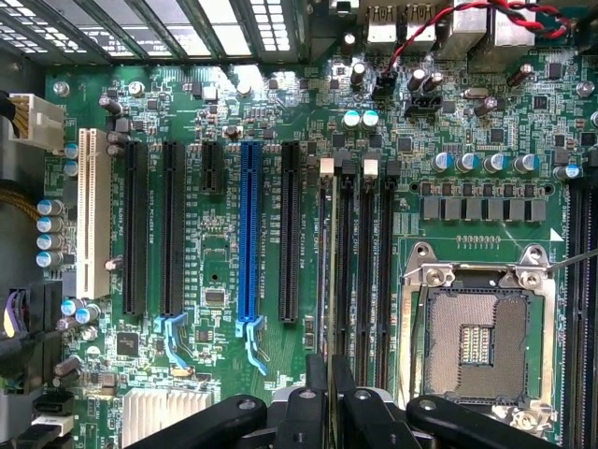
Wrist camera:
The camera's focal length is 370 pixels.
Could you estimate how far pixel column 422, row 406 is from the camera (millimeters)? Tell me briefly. 96 millimeters from the camera.
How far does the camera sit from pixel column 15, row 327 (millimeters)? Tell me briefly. 159 millimeters, roughly.
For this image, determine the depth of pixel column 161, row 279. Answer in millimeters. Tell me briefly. About 194 millimeters.
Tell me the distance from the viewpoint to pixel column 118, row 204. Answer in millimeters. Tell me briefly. Approximately 196 millimeters.
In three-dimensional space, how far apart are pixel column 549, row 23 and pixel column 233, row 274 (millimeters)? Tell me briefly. About 197 millimeters.
